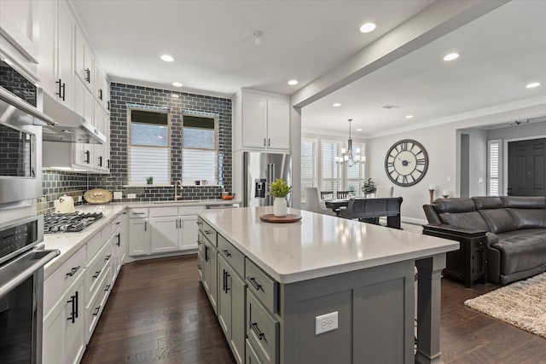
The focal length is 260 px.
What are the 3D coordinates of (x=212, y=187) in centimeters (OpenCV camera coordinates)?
(-118, 12, 506)

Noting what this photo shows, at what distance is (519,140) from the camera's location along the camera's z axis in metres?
6.72

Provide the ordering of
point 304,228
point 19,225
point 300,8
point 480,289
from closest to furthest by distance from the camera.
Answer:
1. point 19,225
2. point 304,228
3. point 300,8
4. point 480,289

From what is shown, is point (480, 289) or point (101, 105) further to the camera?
point (101, 105)

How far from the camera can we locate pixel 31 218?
1.03 metres

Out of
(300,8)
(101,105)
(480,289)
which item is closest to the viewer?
(300,8)

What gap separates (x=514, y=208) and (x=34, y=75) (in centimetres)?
607

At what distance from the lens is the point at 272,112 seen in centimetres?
492

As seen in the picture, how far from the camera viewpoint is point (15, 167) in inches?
36.7

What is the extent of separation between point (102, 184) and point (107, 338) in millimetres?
2897

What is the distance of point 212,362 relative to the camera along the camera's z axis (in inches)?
71.4

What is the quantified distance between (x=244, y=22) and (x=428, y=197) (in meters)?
6.85

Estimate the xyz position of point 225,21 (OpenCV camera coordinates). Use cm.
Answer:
(-50, -171, 274)

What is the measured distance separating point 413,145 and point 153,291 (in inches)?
305

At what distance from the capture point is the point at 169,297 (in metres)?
2.81

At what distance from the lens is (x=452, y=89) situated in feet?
15.6

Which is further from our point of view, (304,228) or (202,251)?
(202,251)

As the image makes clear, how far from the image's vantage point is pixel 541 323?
225 centimetres

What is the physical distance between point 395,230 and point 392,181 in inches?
288

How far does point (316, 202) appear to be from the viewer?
6137 millimetres

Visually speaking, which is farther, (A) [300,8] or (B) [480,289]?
(B) [480,289]

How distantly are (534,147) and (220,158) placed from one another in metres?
7.77

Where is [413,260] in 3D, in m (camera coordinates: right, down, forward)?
(0.75, 0.42, 1.37)
